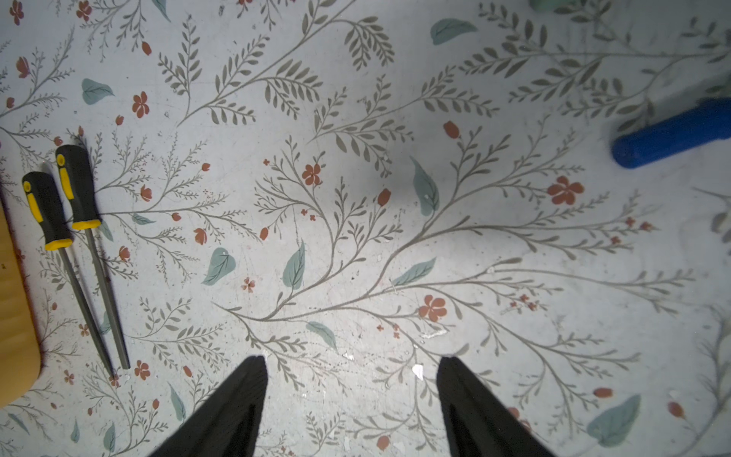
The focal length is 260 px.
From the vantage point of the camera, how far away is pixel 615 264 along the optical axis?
132 millimetres

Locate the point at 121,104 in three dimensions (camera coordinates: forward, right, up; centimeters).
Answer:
(20.0, -18.3, 8.7)

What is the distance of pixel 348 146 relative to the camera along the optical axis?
160 millimetres

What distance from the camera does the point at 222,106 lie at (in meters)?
0.18

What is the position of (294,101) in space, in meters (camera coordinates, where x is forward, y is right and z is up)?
(0.166, -0.039, 0.074)

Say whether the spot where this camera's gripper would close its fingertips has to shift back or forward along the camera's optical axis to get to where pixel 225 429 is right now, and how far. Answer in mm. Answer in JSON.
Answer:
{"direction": "back", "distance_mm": 28}

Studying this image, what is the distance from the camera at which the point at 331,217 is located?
0.547ft

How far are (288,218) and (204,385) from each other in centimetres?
14.9

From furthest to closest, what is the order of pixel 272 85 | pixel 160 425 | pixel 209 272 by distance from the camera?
1. pixel 160 425
2. pixel 209 272
3. pixel 272 85

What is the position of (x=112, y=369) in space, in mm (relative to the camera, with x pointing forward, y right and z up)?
(229, -216, -122)

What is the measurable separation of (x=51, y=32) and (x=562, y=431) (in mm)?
457

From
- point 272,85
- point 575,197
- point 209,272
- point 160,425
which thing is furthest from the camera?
point 160,425

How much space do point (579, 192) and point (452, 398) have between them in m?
0.12

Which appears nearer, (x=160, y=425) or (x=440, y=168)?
(x=440, y=168)

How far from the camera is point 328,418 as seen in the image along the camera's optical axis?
0.18m

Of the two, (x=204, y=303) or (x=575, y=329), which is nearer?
(x=575, y=329)

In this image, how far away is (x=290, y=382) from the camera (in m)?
0.19

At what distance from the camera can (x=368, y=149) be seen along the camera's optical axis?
157 millimetres

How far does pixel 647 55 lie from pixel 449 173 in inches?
3.94

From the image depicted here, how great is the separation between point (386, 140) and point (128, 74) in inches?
8.12

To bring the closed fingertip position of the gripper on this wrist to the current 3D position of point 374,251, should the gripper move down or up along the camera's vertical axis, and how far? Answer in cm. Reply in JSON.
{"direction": "up", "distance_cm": 3.4}

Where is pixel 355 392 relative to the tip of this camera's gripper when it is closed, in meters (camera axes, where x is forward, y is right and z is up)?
(0.079, 0.000, -0.057)

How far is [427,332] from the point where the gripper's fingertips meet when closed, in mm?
79

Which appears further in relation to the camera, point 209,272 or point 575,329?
point 209,272

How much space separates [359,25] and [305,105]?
0.05m

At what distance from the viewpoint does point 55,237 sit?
216 mm

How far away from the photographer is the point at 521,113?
13.6 centimetres
